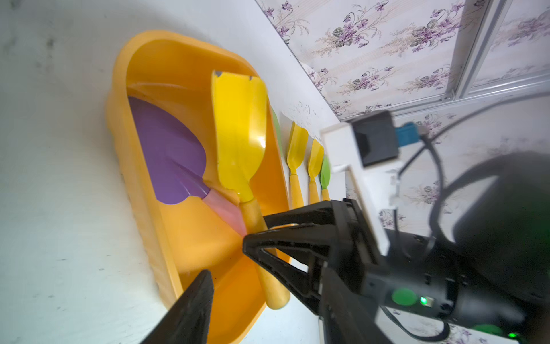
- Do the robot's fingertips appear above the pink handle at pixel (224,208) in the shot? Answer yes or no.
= no
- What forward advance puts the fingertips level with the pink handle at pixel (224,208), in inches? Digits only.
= 4.5
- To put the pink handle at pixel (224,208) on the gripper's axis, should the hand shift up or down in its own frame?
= down
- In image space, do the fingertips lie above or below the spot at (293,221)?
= below
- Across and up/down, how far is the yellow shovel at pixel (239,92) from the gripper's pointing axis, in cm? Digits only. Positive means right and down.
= (-2.3, -7.2)
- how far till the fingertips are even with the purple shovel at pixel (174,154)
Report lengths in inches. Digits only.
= 4.6
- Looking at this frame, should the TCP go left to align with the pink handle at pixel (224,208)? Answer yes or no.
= yes
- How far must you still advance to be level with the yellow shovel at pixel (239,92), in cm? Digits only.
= 8.5
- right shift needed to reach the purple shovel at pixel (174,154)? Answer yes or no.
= no
